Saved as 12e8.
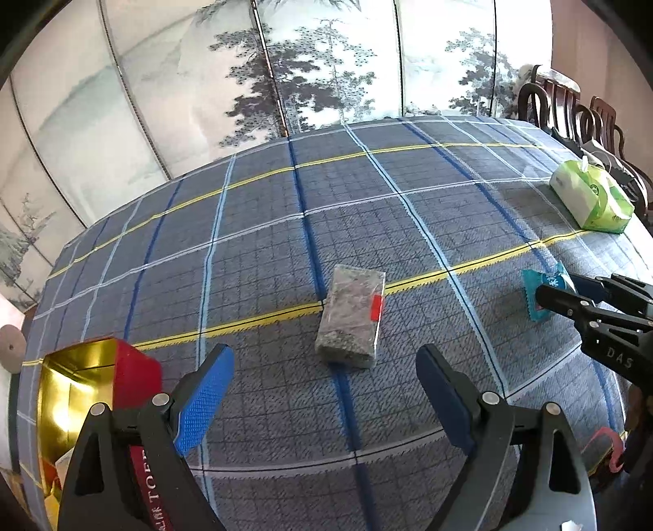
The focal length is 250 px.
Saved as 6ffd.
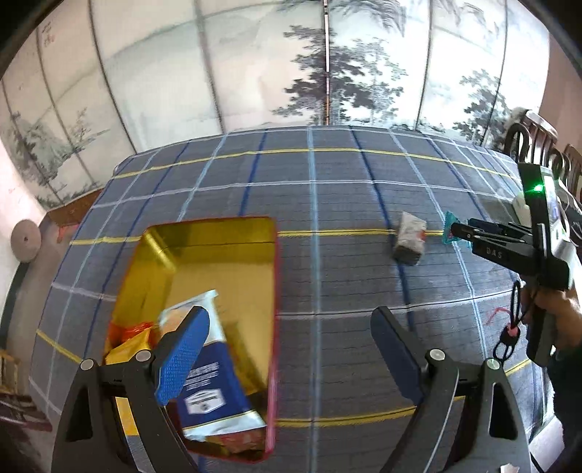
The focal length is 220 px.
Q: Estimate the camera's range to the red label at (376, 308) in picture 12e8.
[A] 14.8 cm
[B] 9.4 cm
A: [A]
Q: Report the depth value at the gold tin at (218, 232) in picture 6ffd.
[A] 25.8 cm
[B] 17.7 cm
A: [A]
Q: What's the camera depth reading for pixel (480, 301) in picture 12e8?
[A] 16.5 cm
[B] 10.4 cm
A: [A]
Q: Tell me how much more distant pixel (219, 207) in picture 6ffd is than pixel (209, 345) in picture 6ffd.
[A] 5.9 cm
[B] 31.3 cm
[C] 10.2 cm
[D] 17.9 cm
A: [D]
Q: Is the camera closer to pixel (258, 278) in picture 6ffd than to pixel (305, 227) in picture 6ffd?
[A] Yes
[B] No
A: [A]
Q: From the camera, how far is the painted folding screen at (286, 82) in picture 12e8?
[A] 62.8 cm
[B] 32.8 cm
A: [A]
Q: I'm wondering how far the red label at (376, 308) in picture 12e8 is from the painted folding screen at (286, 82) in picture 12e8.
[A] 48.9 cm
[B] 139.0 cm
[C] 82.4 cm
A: [C]
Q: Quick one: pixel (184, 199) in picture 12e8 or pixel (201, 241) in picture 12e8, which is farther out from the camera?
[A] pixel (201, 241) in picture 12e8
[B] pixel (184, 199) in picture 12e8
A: [B]
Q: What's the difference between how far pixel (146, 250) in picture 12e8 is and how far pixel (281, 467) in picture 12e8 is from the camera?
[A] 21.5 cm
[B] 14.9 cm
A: [B]
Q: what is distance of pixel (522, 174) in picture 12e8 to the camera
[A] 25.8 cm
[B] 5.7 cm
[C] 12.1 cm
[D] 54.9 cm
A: [A]
